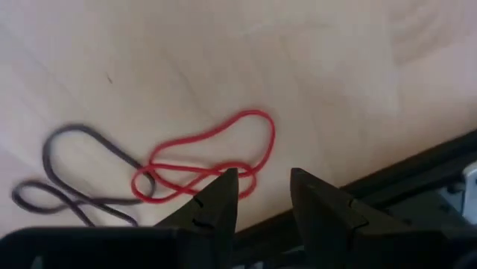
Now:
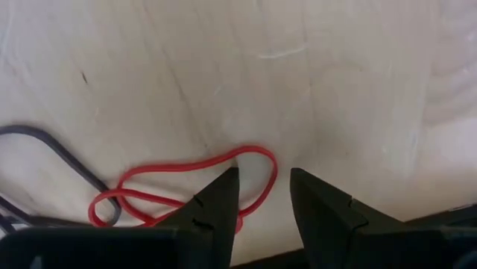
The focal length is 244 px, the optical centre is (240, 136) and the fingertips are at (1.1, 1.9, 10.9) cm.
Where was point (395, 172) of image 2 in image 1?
[384, 112]
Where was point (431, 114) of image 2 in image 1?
[401, 53]
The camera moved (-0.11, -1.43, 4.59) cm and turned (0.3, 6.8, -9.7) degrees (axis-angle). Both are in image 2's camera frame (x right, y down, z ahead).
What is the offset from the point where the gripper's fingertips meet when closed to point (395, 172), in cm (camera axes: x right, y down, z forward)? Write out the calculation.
Match in image 1: (384, 112)
Lens distortion: small
Corrected for the turn = (384, 112) rotated by (-0.3, -6.8, 9.7) degrees = (349, 135)
Disparity in x = 349 − 395 = -46 px
Pixels from centre = 349 − 240 = 109 px
Depth = (focal length × move right − pixels from centre × move ahead) ÷ disparity = (244 × (-0.11) − 109 × 4.59) ÷ (-46) = (-26.84 − 500.31) ÷ (-46) = -527.15 ÷ (-46) = 11.5 cm
Right of the camera = (x − centre x) × depth ÷ focal length = (395 − 240) × 11.5 ÷ 244 = 7.3 cm
Down from the camera = (y − centre y) × depth ÷ focal length = (172 − 136) × 11.5 ÷ 244 = 1.7 cm
From the fingertips = (right, down, depth) − fingertips = (7.3, 1.7, 11.5) − (1.1, 1.9, 10.9) = (6.2, -0.2, 0.6) cm
If I closed now, would that point be between the fingertips? no
